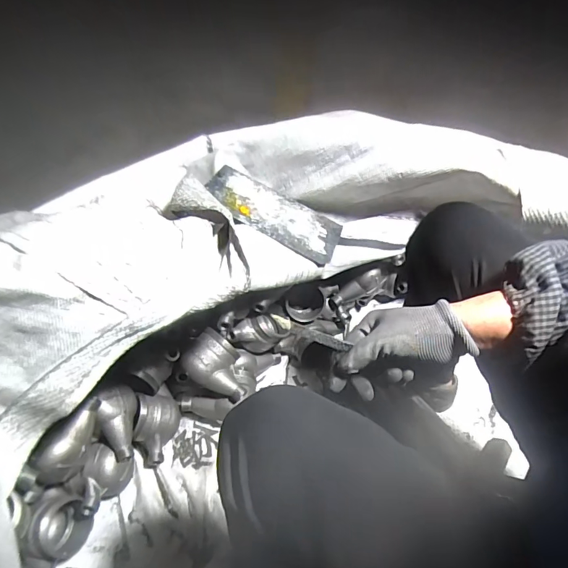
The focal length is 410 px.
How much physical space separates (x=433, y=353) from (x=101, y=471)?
523mm

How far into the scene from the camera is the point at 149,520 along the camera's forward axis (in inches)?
24.69

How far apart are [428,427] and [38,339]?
0.608 m

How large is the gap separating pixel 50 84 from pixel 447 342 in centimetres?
131.0

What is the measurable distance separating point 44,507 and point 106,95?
109.6cm

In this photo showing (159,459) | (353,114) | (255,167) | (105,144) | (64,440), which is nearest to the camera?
(64,440)

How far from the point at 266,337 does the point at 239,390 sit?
0.352ft

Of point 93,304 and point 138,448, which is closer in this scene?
point 93,304

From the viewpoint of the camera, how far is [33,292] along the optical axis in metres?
0.391

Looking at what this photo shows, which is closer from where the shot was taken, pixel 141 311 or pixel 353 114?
pixel 141 311

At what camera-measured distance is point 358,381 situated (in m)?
0.404

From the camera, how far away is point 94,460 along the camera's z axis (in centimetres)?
61.6

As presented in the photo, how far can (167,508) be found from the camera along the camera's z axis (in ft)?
2.103

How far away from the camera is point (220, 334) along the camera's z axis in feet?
2.235

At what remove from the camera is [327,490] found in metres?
0.309

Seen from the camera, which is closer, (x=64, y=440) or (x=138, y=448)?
(x=64, y=440)

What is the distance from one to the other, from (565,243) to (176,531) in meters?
0.646

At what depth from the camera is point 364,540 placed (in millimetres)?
297

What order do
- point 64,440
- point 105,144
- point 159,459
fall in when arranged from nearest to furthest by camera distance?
1. point 64,440
2. point 159,459
3. point 105,144

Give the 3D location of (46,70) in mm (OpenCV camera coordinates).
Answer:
(-626, -562, 1171)

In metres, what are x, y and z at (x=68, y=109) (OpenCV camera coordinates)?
(-0.625, -0.506, 1.275)

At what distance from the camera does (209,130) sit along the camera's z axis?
1444mm

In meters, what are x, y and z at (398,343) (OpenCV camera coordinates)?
(0.105, 0.055, 0.368)
